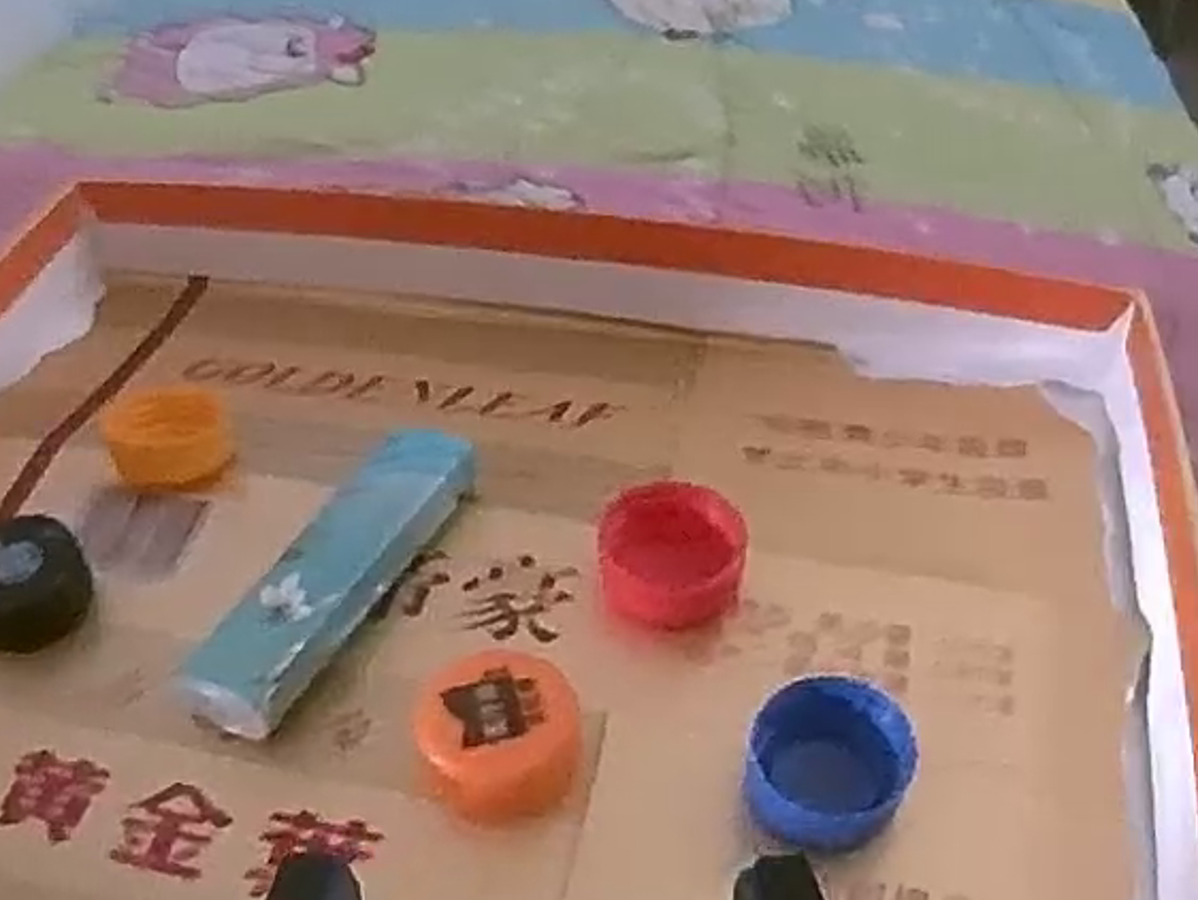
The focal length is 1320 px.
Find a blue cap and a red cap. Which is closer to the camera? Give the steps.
Blue cap: pixel (830, 758), depth ≈ 23.8 cm
Red cap: pixel (672, 555), depth ≈ 27.1 cm
Compare the depths: 23.8 < 27.1
Answer: blue cap
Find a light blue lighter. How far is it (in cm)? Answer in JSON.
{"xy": [329, 585], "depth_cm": 25.6}
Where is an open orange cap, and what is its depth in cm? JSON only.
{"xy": [165, 436], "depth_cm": 28.8}
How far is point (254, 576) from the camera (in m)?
0.273
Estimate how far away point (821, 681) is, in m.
0.238
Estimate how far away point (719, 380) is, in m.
0.330
